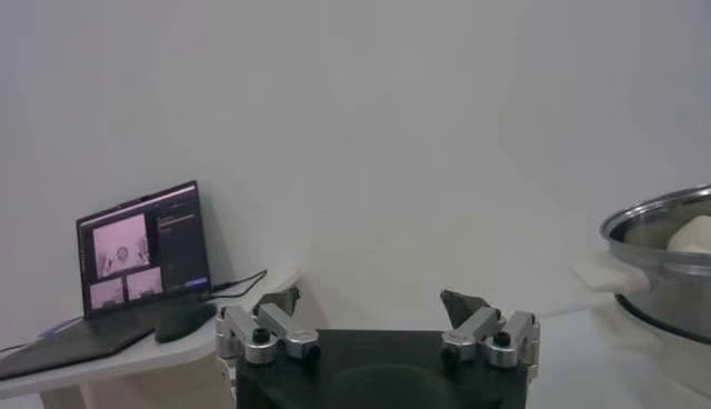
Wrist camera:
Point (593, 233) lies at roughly 66 cm from the camera.
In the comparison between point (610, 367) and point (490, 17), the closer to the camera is point (610, 367).
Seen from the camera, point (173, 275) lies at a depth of 82 cm.
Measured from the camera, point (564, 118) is 66 cm away.
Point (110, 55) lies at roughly 88 cm from the camera.
